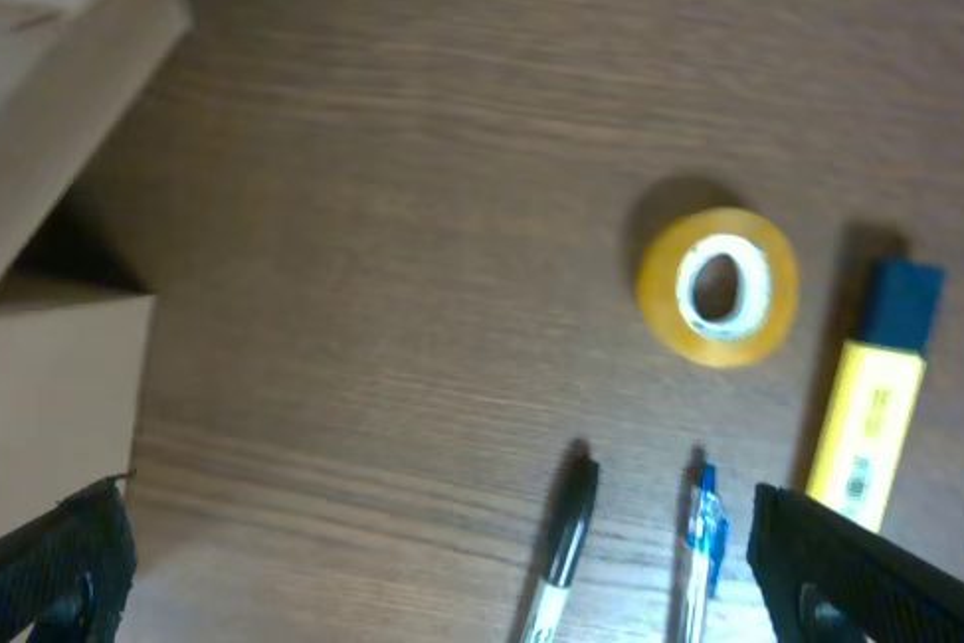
> If I add a logo on one half, which half keeps it off the tape roll, right or left?
left
> Mirror this picture across its horizontal midline: is the tape roll now right or left of centre?
right
